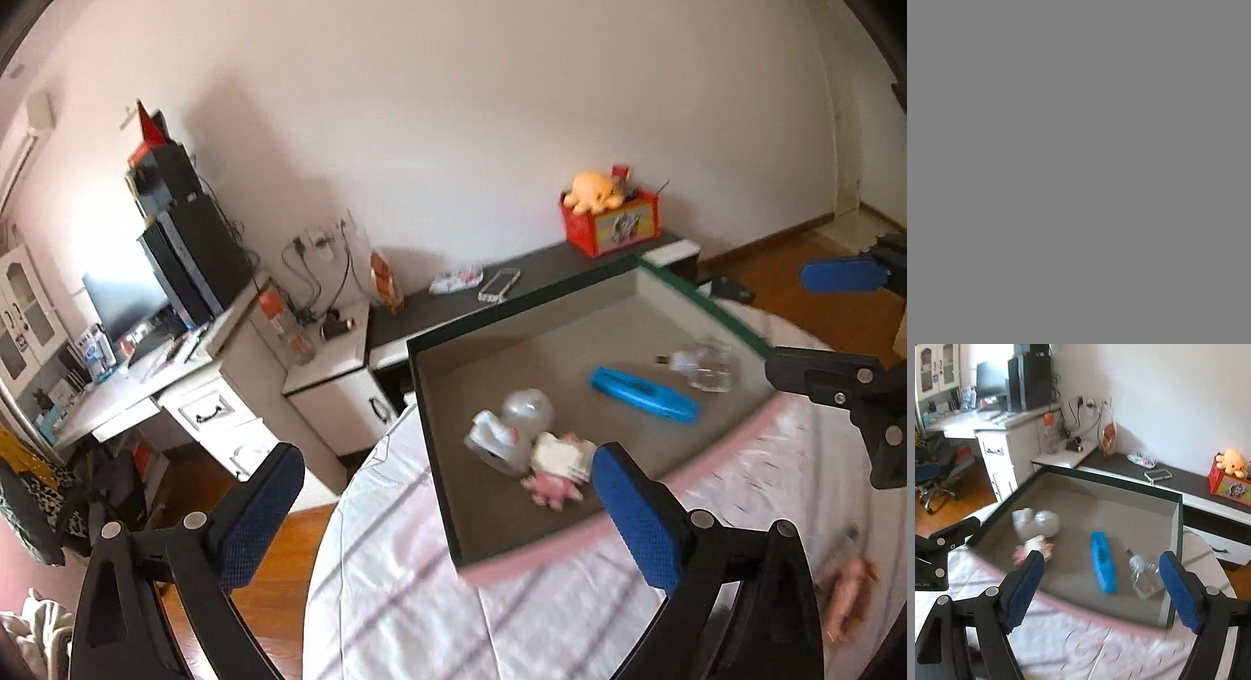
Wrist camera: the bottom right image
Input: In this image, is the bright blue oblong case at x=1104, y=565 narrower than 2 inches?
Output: yes
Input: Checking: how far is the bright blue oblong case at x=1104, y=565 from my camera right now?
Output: 0.244 meters
